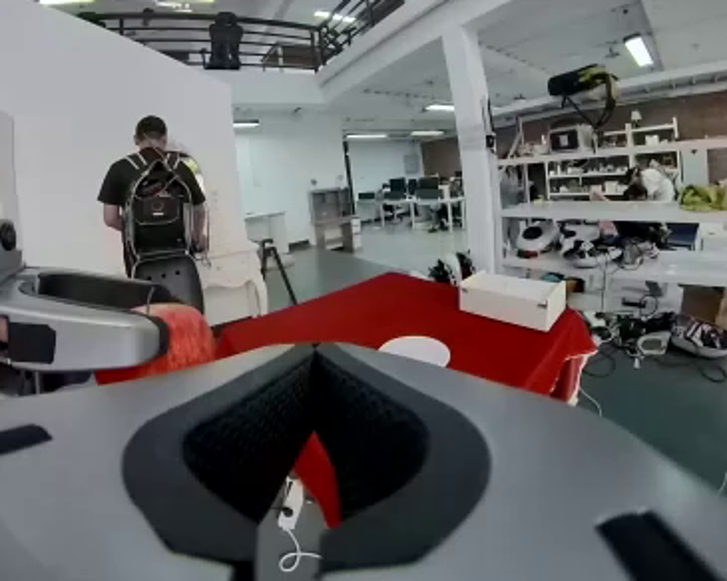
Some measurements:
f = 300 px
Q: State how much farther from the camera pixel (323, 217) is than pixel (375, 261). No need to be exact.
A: Looks like 3 feet.
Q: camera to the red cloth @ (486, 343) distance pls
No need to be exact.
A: About 2 feet from the camera.
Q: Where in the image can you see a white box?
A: (514, 299)
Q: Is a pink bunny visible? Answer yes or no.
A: no
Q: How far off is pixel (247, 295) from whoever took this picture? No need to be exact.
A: I'd estimate 8 feet.
